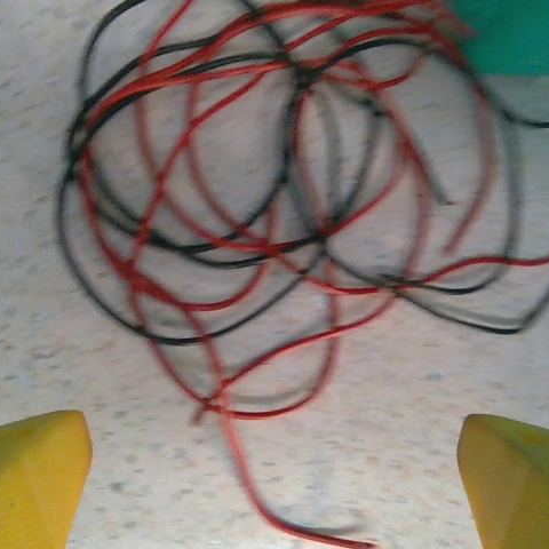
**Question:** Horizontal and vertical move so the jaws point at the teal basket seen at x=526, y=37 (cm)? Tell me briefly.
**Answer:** Just 11.5 centimetres right and 7.8 centimetres up.

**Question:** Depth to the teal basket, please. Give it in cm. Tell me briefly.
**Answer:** It's about 20.1 centimetres away.

